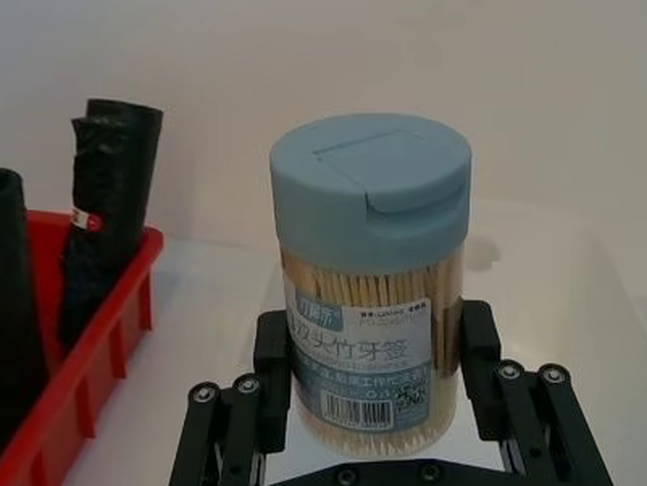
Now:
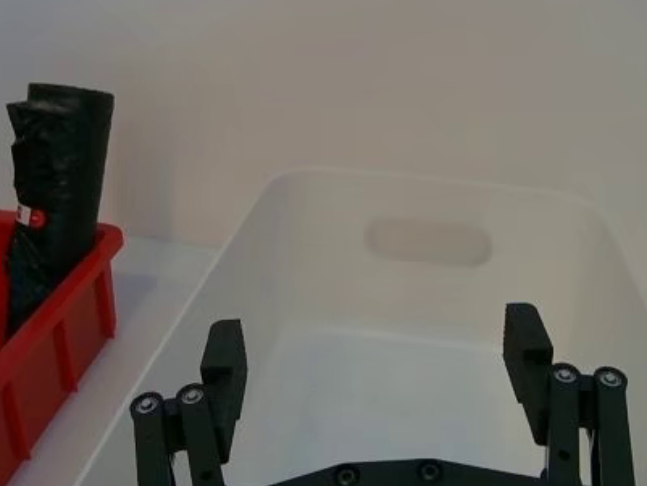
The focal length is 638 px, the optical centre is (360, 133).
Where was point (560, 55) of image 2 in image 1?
[559, 85]
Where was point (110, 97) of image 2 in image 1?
[160, 113]
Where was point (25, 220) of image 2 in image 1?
[82, 224]
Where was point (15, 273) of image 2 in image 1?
[71, 272]
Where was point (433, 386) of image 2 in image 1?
hidden
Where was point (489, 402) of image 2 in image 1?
hidden
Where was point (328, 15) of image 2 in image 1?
[353, 40]
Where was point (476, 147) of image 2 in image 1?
[479, 162]
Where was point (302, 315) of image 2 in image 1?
hidden
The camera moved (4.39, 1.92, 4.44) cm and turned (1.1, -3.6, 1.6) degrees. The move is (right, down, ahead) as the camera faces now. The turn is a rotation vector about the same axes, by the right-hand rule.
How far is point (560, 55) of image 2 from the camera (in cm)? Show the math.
Match in image 1: (559, 85)
Lens distortion: small
Without the rotation = (559, 85) rotated by (-1.1, 3.6, -1.6) degrees = (602, 90)
Disparity in x = 602 − 560 = 42 px
Pixels from centre = 602 − 360 = 242 px
Depth = (focal length × move right − pixels from centre × move ahead) ÷ disparity = (638 × 4.39 − 242 × 4.44) ÷ 42 = (2800.82 − 1074.48) ÷ 42 = 1726.34 ÷ 42 = 41.1 cm
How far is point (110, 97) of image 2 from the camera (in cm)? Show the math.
Match in image 1: (160, 113)
Lens distortion: small
Without the rotation = (160, 113) rotated by (-1.1, 3.6, -1.6) degrees = (203, 130)
Disparity in x = 203 − 110 = 93 px
Pixels from centre = 203 − 360 = -157 px
Depth = (focal length × move right − pixels from centre × move ahead) ÷ disparity = (638 × 4.39 − (-157) × 4.44) ÷ 93 = (2800.82 − (-697.08)) ÷ 93 = 3497.9 ÷ 93 = 37.6 cm
